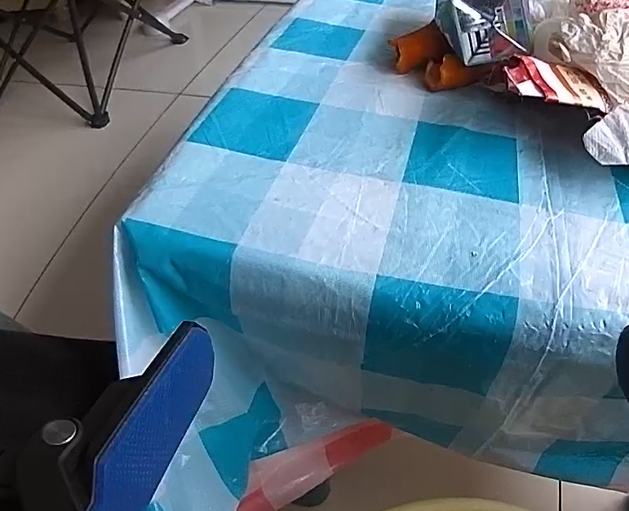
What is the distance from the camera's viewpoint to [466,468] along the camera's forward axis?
53.4 cm

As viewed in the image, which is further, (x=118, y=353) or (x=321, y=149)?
(x=321, y=149)

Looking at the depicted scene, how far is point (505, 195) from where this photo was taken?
21.8 cm

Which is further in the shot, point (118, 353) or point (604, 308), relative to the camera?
point (118, 353)

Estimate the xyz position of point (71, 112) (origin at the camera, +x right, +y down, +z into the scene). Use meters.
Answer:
(-0.596, -0.313, 1.072)

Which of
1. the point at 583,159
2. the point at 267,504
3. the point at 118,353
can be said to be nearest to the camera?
the point at 118,353

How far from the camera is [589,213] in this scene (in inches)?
8.19

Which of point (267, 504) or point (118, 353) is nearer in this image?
point (118, 353)

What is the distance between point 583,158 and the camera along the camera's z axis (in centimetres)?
23.6

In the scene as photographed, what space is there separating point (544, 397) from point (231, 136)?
7.64 inches

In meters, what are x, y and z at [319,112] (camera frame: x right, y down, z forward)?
(0.002, -0.077, 0.266)

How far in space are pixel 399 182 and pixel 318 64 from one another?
12.3cm

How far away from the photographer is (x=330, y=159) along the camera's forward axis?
0.238 metres

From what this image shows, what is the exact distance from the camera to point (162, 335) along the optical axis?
222 millimetres

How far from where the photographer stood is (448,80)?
273 mm

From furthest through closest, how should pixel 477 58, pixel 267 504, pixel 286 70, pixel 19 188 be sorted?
pixel 19 188, pixel 267 504, pixel 286 70, pixel 477 58

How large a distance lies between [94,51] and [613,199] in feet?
4.648

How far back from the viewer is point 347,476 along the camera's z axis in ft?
1.768

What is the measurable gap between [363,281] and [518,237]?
6.9 centimetres

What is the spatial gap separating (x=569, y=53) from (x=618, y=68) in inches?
1.07

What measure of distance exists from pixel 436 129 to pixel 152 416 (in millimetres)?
215

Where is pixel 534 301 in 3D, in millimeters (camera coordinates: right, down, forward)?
(82, 19, 176)

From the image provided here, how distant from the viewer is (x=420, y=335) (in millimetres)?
184
